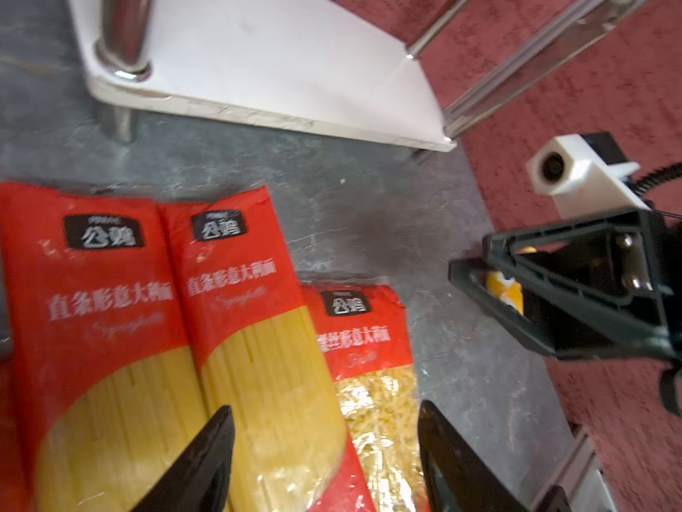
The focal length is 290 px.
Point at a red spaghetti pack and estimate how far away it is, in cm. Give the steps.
Location: (238, 310)
Opposite edges: (197, 367), (316, 338)
Apparent size = √((316 − 197)² + (367 − 338)²) = 122 px
Actual size ≈ 8.3 cm
Depth = focal length × actual size ÷ apparent size = 290 × 8.3 ÷ 122 = 19.7 cm
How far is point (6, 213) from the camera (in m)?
0.150
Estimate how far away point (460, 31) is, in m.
0.579
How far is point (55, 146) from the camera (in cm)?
20.1
